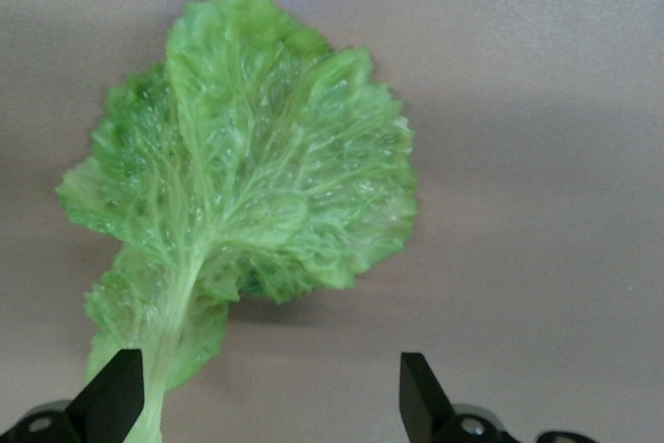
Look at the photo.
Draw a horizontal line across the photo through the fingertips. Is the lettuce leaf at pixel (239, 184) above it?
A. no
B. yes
B. yes
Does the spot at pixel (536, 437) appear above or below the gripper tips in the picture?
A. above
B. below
B. below
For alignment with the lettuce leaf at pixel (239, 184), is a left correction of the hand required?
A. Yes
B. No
A. Yes
